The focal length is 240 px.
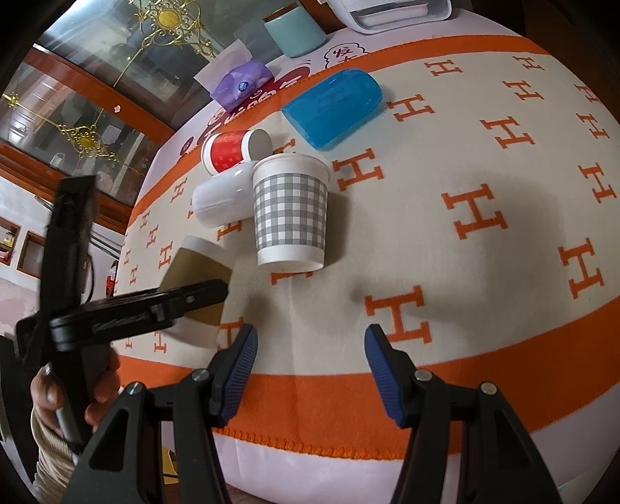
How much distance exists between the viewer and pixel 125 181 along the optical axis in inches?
45.56

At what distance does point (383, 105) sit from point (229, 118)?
0.357 metres

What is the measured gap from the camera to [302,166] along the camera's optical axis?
0.175 metres

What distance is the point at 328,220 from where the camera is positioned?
0.725 ft

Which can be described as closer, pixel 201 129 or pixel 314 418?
pixel 314 418

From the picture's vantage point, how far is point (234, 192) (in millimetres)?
230

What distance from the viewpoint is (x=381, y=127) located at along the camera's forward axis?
0.222 m

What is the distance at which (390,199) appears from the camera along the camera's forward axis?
0.641 feet

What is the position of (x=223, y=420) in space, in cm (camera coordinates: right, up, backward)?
(-3.0, -5.3, -6.5)

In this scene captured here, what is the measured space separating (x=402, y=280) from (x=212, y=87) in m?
0.542

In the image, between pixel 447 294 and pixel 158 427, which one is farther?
pixel 447 294

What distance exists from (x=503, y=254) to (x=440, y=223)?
0.192 feet

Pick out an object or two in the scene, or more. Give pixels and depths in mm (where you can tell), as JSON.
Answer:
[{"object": "white appliance", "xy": [387, 13]}, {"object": "purple tissue pack", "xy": [240, 83], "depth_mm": 384}, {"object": "teal cup", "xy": [297, 30]}]

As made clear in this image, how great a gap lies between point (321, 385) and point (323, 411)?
0.078 feet

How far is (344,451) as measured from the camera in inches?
5.88

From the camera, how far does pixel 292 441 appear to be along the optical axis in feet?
0.566

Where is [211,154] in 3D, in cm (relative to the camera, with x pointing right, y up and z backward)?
(-13.1, 14.8, -26.7)

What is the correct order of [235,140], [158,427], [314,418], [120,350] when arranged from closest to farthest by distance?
[158,427] < [314,418] < [235,140] < [120,350]
